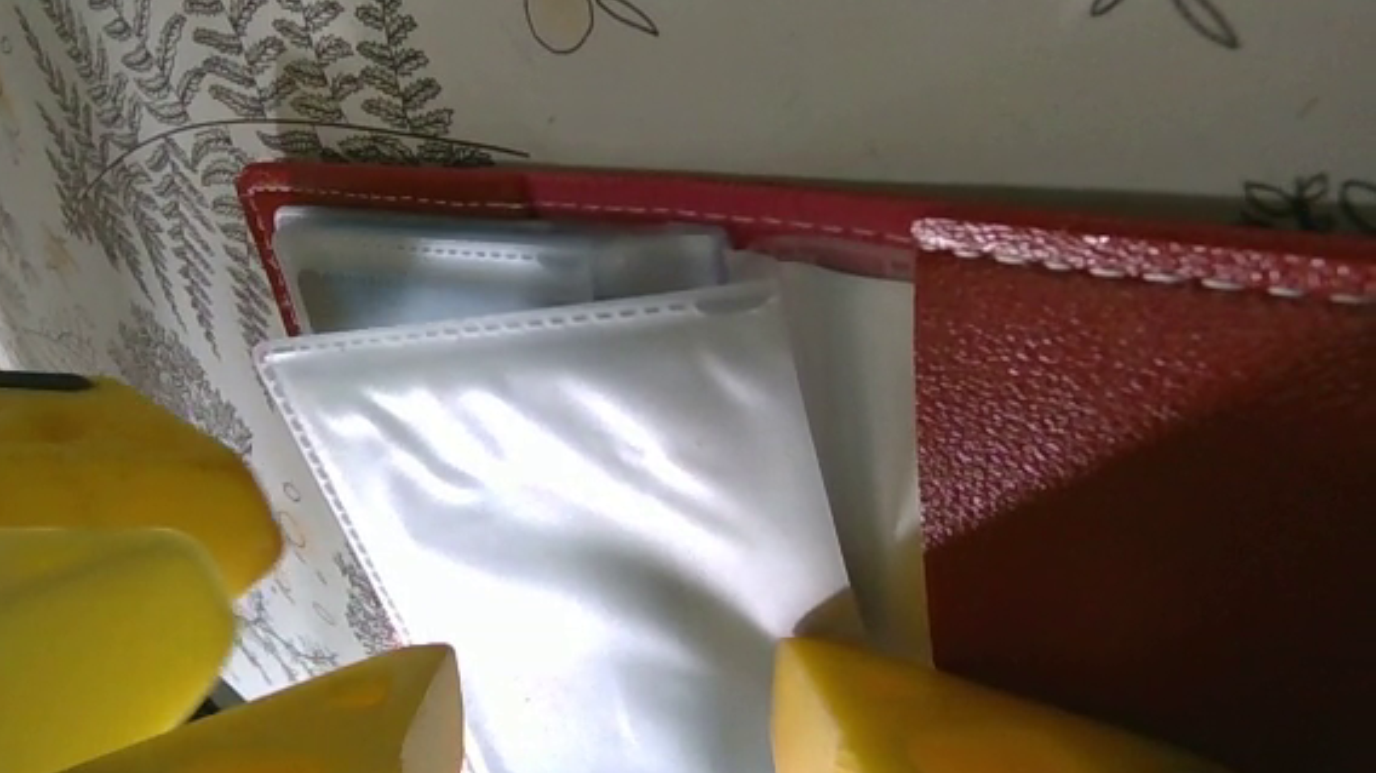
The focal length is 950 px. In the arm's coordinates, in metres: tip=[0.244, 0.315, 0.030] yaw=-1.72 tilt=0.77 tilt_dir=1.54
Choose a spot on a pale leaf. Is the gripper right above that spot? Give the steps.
Pale leaf: at (602, 573)
Spot straight below the gripper: (678, 634)
Error right in the picture ≈ -0.010 m
Error up in the picture ≈ 0.004 m
Picture right, in the arm's axes = (cos(yaw), sin(yaw)) = (cos(-1.72), sin(-1.72)) = (-0.149, -0.989)
Picture up, in the arm's axes = (-sin(yaw), cos(yaw)) = (0.989, -0.149)
Move = error right × picture right + error up × picture up = -0.010 × (-0.149, -0.989) + 0.004 × (0.989, -0.149) = (0.005, 0.009) m
Target = tip + move = (0.244, 0.315) + (0.005, 0.009) = (0.249, 0.324) m
Length of the move = √(0.005² + 0.009²) = 0.010 m
Lined up (within 0.02 m)? 0.010 < 0.02, so yes
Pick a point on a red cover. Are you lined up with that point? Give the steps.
Red cover: at (1132, 473)
Spot straight below the gripper: (678, 634)
Error right in the picture ≈ 0.035 m
Error up in the picture ≈ 0.037 m
Picture right, in the arm's axes = (cos(yaw), sin(yaw)) = (cos(-1.72), sin(-1.72)) = (-0.149, -0.989)
Picture up, in the arm's axes = (-sin(yaw), cos(yaw)) = (0.989, -0.149)
Move = error right × picture right + error up × picture up = 0.035 × (-0.149, -0.989) + 0.037 × (0.989, -0.149) = (0.031, -0.040) m
Target = tip + move = (0.244, 0.315) + (0.031, -0.040) = (0.275, 0.275) m
Length of the move = √(0.031² + (-0.040)²) = 0.051 m
Lined up (within 0.02 m)? 0.051 ≥ 0.02, so no
